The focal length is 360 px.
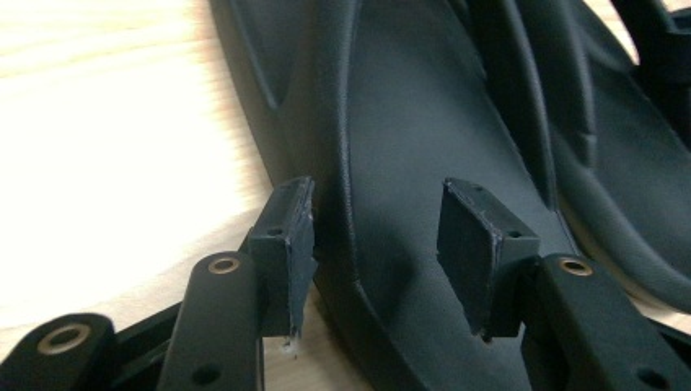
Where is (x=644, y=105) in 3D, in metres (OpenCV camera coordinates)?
(0.177, -0.054, 0.207)

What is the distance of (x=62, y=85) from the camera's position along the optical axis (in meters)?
0.141

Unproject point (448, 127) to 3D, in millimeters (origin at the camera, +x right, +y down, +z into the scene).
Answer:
(49, -32, 168)

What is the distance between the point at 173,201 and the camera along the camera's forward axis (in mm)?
128

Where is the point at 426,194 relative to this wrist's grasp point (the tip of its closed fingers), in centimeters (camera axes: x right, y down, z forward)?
(2.3, -0.8, 3.1)

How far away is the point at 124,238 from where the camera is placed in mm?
118

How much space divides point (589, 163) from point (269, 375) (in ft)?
0.565

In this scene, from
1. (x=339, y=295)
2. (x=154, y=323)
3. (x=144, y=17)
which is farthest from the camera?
(x=144, y=17)

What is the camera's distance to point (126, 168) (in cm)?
13.0

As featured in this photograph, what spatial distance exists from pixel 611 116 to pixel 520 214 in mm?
96

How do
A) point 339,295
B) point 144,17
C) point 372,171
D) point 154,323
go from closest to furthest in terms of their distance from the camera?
point 154,323 → point 339,295 → point 372,171 → point 144,17

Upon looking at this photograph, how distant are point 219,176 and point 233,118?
0.030 m

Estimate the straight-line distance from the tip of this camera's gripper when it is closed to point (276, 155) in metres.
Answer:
0.044

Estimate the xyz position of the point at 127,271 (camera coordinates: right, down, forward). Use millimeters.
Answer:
(-70, 24, 113)

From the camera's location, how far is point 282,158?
124mm

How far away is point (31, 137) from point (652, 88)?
306 mm

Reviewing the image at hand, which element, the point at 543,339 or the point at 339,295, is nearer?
the point at 543,339

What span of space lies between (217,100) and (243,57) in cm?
2.2

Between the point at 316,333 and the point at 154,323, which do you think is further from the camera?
the point at 316,333

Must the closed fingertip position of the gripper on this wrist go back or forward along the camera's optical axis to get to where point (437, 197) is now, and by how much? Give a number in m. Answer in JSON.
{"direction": "forward", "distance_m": 0.033}

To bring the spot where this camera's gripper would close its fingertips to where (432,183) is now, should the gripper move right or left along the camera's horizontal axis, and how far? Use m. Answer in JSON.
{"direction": "right", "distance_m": 0.027}

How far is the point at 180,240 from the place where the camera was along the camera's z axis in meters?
0.122

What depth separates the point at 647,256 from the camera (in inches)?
6.13

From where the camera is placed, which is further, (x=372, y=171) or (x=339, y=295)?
(x=372, y=171)

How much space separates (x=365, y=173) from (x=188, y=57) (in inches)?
3.99

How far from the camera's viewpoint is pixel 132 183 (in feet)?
0.420

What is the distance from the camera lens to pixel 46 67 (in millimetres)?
143
